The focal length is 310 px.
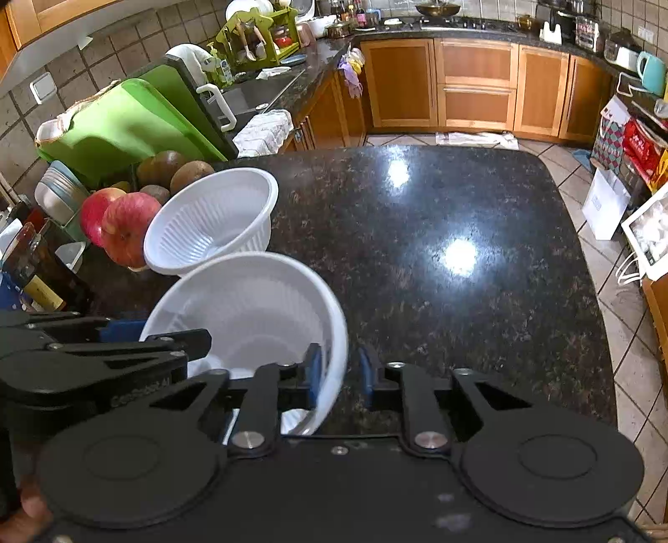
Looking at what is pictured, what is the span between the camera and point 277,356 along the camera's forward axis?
0.183 m

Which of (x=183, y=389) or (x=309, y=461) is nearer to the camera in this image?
(x=309, y=461)

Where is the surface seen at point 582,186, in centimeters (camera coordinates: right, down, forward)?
(165.6, -60.2, 162.5)

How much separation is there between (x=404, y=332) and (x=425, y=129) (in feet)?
7.863

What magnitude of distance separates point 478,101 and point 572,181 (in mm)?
895

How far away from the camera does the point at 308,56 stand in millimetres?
1381

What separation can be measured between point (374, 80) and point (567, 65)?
1465mm

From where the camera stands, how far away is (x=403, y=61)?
5.816 feet

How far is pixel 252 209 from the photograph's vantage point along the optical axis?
275 mm

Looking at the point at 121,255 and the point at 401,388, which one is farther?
the point at 121,255

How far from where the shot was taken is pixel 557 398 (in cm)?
15.4

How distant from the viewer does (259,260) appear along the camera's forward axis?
0.182 m

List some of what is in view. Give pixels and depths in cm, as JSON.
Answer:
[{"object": "black granite counter", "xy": [417, 251], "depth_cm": 24.8}]

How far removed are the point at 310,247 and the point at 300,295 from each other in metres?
0.106

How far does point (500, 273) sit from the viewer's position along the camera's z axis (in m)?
0.220

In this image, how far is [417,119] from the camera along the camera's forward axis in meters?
2.154

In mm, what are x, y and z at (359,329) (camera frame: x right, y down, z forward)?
(12, 39, 216)

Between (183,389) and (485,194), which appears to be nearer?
(183,389)
